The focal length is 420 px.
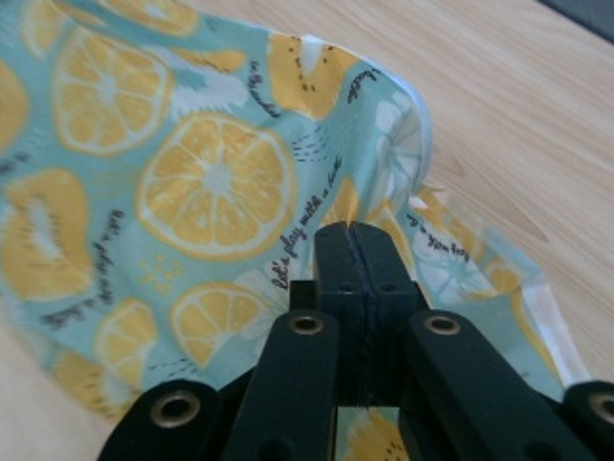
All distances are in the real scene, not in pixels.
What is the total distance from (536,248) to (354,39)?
22.3 cm

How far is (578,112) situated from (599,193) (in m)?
0.070

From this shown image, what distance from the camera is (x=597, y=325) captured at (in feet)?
0.823

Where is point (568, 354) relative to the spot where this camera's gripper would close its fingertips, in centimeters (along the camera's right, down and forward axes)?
(14.2, 6.6, 12.7)

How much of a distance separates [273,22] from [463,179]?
0.708 feet

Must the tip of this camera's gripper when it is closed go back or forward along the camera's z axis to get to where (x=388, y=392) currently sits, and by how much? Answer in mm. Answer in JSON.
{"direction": "back", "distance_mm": 30}

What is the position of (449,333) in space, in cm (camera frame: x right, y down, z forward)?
(2.4, 1.7, 6.9)

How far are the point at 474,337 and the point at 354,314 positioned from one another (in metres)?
0.023

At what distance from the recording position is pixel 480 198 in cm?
28.8

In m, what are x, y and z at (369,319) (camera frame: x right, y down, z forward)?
(0.012, 0.017, 0.081)

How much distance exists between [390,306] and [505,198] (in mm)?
243

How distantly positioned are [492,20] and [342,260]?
0.357 meters

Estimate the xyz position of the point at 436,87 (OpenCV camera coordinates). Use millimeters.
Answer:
(103, -114, 329)

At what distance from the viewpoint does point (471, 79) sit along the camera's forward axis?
331mm

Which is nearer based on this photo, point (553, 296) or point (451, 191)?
point (553, 296)

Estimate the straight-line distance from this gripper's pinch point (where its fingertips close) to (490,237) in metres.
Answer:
0.195

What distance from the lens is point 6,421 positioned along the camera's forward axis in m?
0.247

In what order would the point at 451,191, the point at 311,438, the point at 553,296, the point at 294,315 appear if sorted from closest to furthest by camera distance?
the point at 311,438
the point at 294,315
the point at 553,296
the point at 451,191

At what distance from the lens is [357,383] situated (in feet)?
0.273

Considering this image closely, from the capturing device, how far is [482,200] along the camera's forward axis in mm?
288

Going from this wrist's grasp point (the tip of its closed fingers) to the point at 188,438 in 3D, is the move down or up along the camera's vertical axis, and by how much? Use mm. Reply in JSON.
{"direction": "down", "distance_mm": 19}

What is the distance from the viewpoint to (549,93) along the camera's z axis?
322 mm

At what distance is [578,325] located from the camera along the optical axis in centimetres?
25.2

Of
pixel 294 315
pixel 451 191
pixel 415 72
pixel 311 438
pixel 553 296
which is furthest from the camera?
pixel 415 72

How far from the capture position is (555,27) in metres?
0.349

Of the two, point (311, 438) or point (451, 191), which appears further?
point (451, 191)
